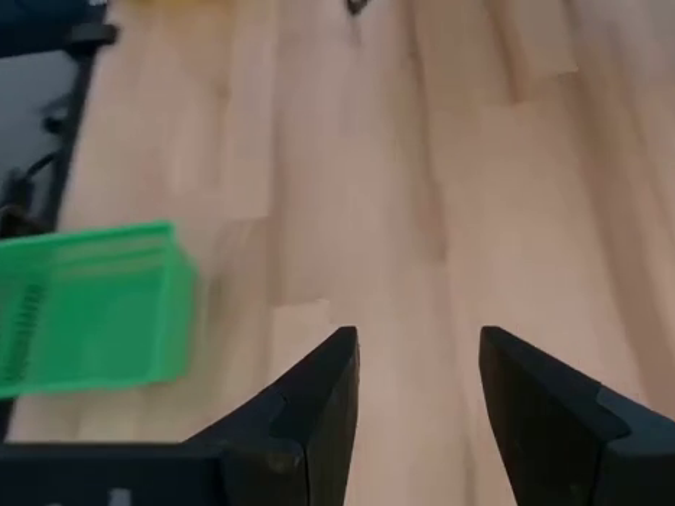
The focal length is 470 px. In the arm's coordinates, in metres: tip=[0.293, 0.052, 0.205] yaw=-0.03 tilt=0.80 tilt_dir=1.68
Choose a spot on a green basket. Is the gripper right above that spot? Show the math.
Green basket: at (77, 320)
Spot straight below the gripper: (442, 430)
Error right in the picture ≈ -0.282 m
Error up in the picture ≈ 0.083 m
Picture right, in the arm's axes = (cos(yaw), sin(yaw)) = (cos(-0.03), sin(-0.03)) = (1.000, -0.030)
Picture up, in the arm's axes = (-sin(yaw), cos(yaw)) = (0.030, 1.000)
Move = error right · picture right + error up · picture up = -0.282 · (1.000, -0.030) + 0.083 · (0.030, 1.000) = (-0.280, 0.091) m
Goal = tip + move = (0.293, 0.052) + (-0.280, 0.091) = (0.013, 0.143) m
Distance to move = √((-0.280)² + 0.091²) = 0.294 m
Lined up (within 0.02 m)? 0.294 ≥ 0.02, so no
